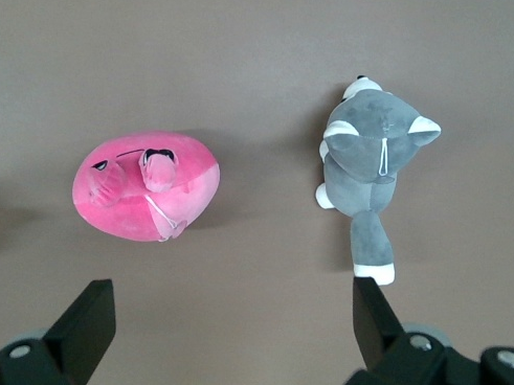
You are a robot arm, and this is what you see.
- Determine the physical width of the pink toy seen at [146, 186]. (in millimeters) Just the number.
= 173
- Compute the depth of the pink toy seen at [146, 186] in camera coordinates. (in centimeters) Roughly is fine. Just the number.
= 45
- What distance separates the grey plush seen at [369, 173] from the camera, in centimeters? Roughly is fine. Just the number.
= 50
